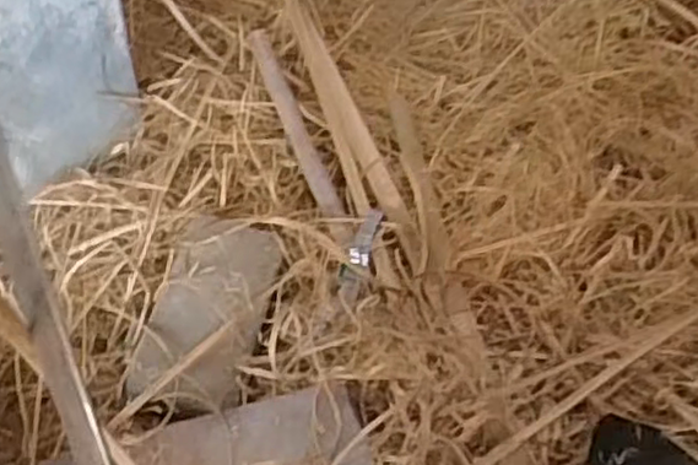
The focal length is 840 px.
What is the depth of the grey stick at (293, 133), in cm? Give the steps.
Endpoints: (252, 31), (334, 215)
Real size ≈ 22.9 cm
Size in pixels = sqrt((334 - 252)^2 + (215 - 31)^2) = 201 px
Depth = focal length * real size / size in pixels = 840 * 22.9 / 201 = 95.7 cm
